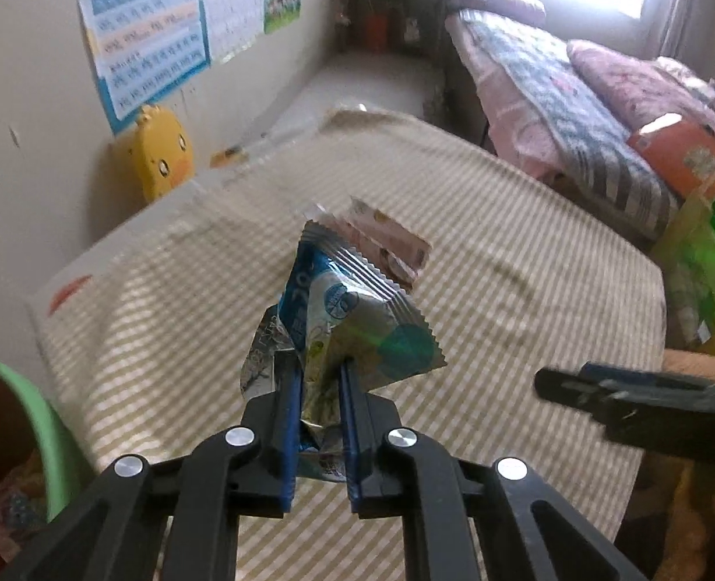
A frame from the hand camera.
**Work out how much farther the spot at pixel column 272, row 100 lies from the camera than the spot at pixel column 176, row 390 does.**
0.989 meters more distance.

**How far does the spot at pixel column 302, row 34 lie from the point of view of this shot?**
I'd estimate 1.290 meters.

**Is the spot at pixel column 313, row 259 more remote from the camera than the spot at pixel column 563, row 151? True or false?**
False.

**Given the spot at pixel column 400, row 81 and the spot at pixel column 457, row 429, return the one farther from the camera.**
The spot at pixel column 400, row 81 is further away.

